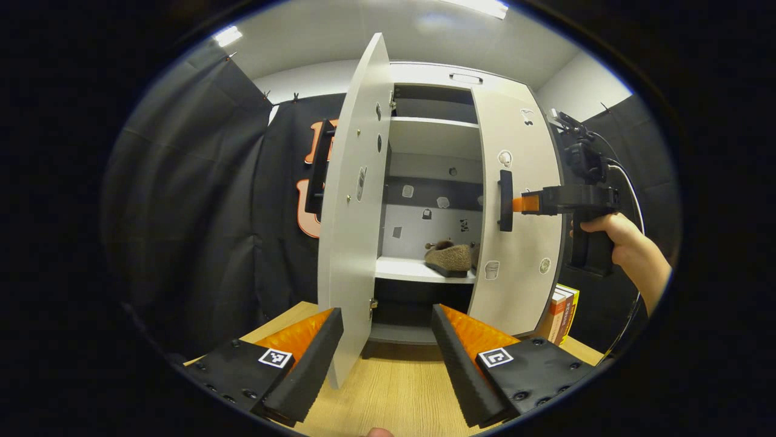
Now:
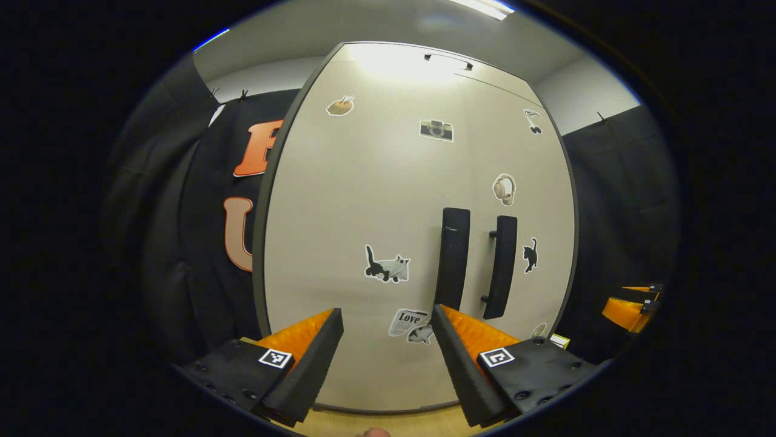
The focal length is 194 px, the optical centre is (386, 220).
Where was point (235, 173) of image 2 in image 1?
[306, 161]
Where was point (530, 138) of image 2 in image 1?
[520, 128]
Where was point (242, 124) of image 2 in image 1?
[302, 122]
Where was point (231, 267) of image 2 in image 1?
[302, 237]
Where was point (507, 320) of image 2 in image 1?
[515, 239]
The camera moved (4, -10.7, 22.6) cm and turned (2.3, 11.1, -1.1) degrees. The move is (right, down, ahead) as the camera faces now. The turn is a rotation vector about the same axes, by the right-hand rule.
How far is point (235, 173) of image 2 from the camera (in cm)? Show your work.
Match in image 1: (306, 161)
Lens distortion: too large to triangulate
Depth ~ 63.0 cm
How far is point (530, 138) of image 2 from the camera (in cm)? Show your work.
Match in image 1: (520, 128)
Lens distortion: too large to triangulate
Depth ~ 26.4 cm
